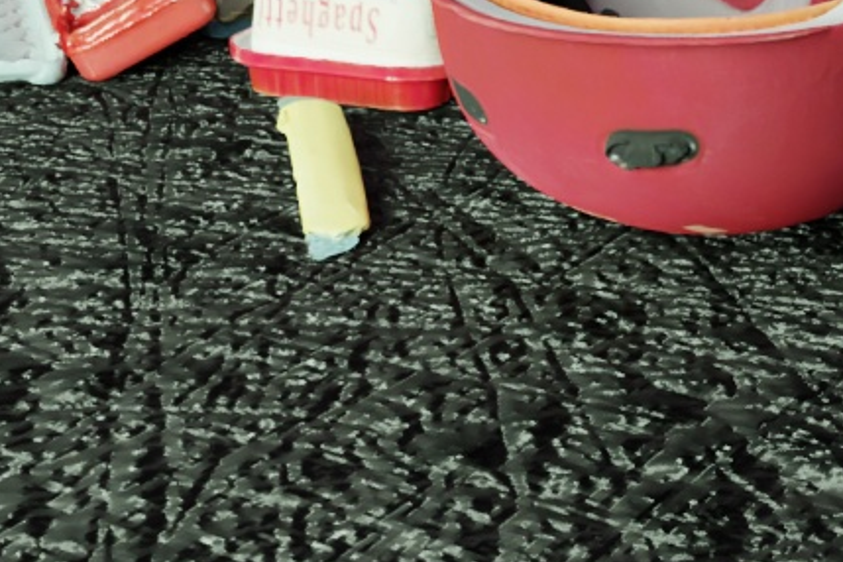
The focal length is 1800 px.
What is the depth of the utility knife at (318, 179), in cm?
72.0
